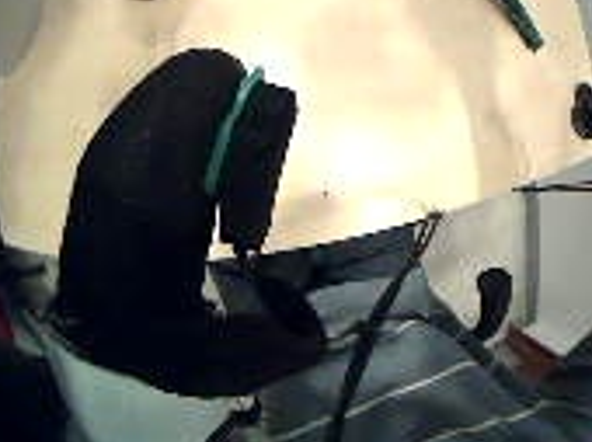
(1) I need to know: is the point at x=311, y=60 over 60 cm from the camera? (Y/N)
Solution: N.
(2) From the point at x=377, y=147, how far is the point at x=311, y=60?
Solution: 13.2 cm.
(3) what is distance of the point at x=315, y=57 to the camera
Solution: 27.6 cm.
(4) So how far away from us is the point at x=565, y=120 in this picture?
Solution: 29.8 cm.
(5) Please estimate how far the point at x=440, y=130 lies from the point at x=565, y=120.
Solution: 29.8 cm.
